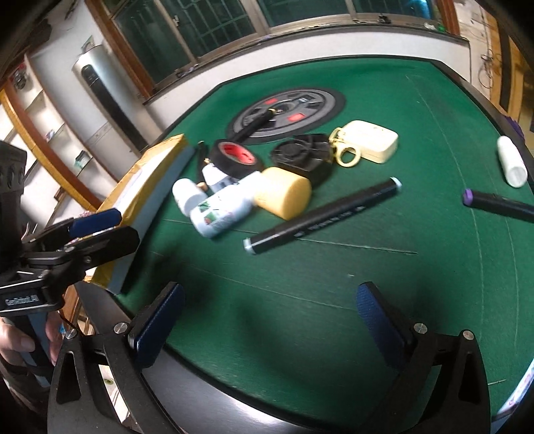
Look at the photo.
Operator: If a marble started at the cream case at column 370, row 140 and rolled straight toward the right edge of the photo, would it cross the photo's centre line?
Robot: no
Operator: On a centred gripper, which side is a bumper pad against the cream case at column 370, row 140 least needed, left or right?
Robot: left
